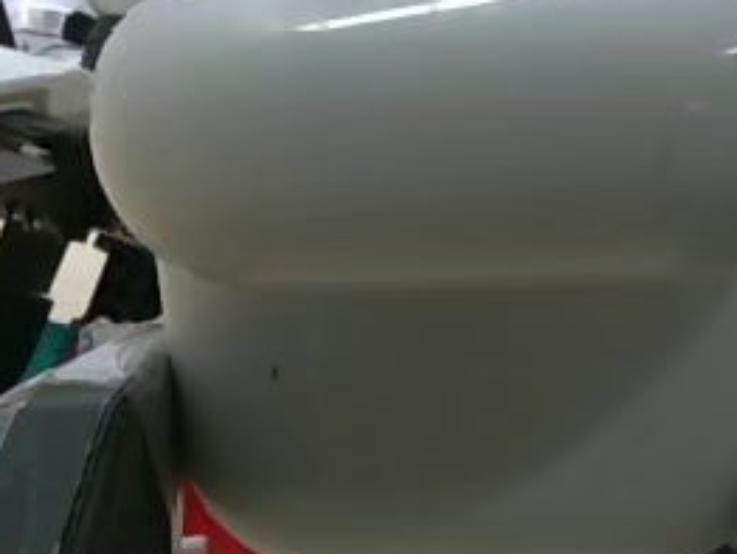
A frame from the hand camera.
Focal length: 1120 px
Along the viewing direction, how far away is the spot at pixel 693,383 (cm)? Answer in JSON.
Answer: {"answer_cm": 8.5}
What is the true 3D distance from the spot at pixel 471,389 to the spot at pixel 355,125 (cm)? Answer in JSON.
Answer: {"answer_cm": 2.4}
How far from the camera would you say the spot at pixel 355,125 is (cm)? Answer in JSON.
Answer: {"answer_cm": 7.4}
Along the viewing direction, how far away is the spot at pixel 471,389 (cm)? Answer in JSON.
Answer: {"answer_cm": 8.6}
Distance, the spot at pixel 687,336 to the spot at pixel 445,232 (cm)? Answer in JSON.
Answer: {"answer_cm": 2.1}
